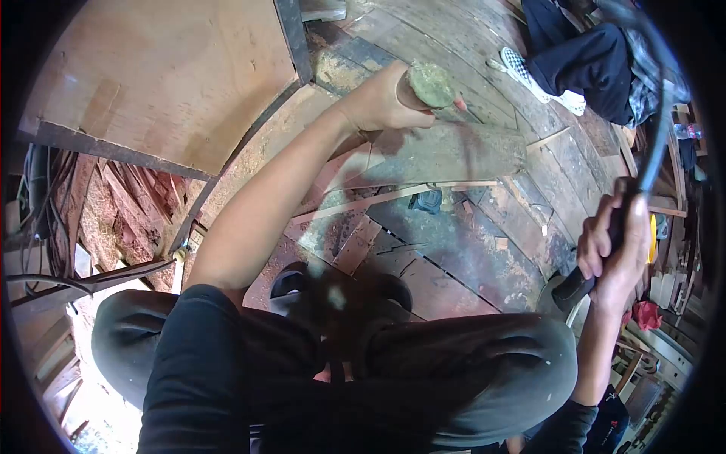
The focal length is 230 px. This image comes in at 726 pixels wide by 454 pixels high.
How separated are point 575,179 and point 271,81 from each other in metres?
1.068

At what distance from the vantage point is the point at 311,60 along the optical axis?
0.493m

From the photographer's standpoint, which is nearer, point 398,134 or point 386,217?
point 398,134

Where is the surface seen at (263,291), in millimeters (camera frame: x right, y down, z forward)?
(-241, 149, 535)

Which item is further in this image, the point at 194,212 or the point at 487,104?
the point at 487,104

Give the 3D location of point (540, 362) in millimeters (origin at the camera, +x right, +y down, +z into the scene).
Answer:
(156, 113, 131)

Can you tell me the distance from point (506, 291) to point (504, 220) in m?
0.225

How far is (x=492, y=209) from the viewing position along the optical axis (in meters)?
0.572

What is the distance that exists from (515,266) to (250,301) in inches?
30.21

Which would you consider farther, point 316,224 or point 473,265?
point 473,265

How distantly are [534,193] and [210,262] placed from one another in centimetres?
83.2

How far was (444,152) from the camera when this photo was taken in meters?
0.464

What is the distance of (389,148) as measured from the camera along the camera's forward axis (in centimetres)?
45.1

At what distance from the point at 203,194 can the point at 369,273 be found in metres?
0.435

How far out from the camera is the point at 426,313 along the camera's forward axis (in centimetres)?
57.5

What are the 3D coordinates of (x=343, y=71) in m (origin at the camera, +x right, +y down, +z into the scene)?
(-0.042, -0.416, 0.500)

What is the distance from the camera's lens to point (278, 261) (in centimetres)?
53.3

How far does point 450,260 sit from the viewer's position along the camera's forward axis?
57.7 centimetres

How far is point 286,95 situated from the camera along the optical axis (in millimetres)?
435

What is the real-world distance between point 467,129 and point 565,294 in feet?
1.412

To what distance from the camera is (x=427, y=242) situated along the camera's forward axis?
56.6 cm
